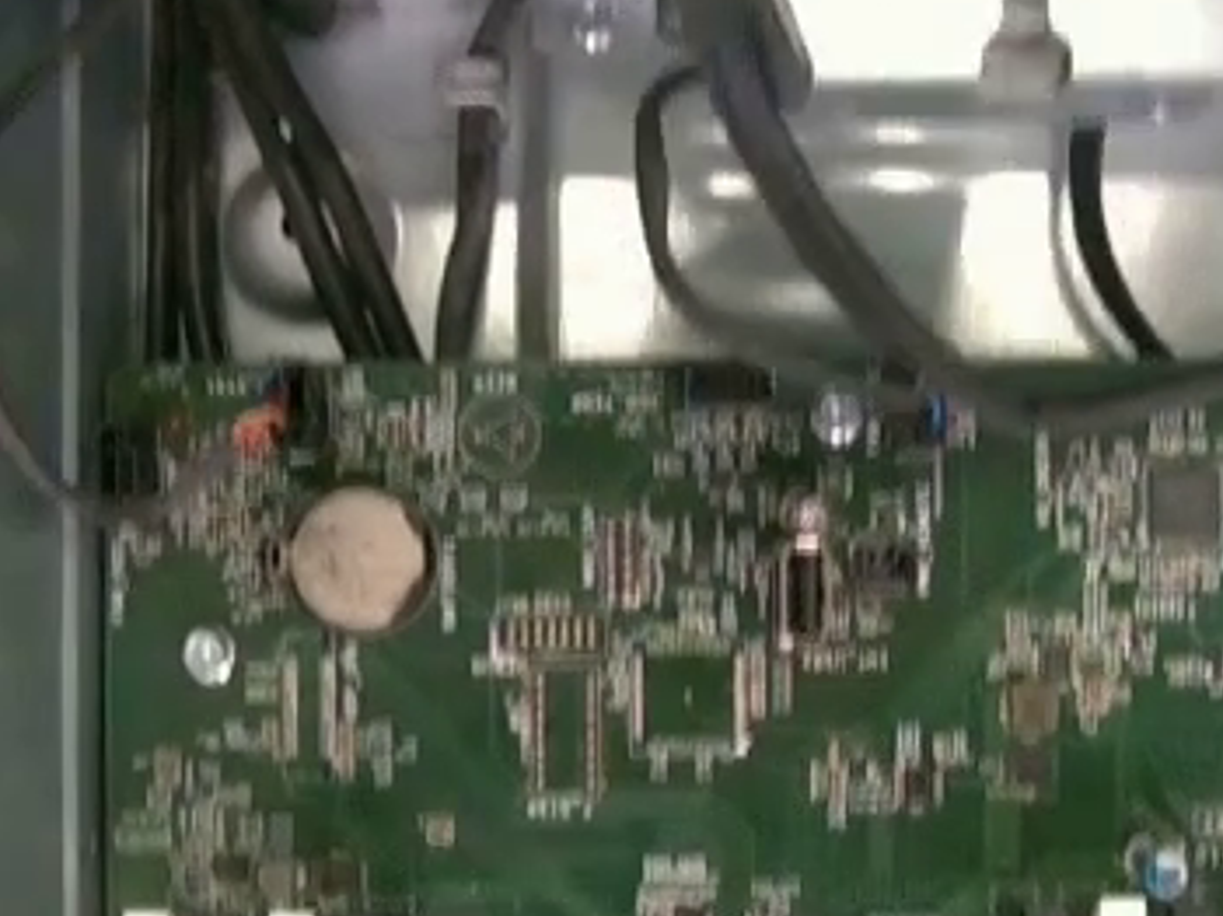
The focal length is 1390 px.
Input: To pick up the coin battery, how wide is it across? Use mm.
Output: 22 mm.
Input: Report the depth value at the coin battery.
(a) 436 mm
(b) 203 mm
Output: (b) 203 mm
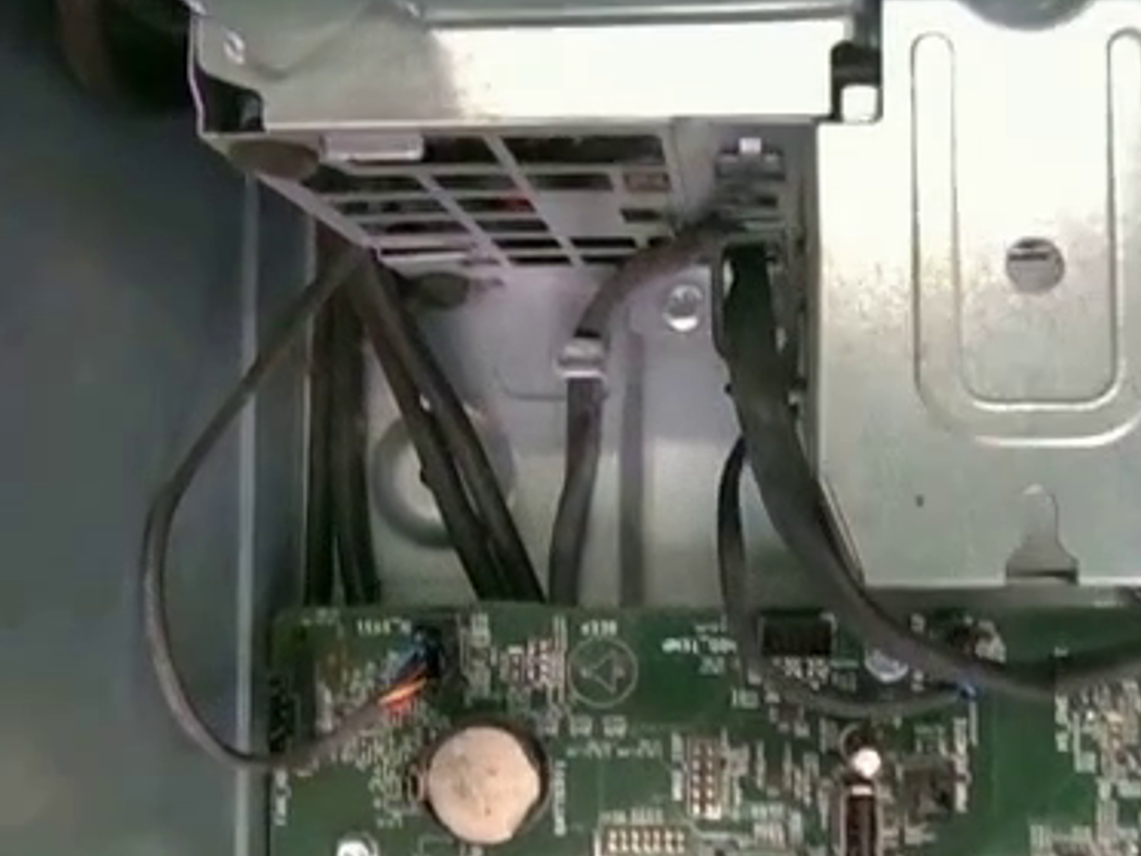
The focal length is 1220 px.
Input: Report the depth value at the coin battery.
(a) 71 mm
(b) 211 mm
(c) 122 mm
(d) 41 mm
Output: (b) 211 mm
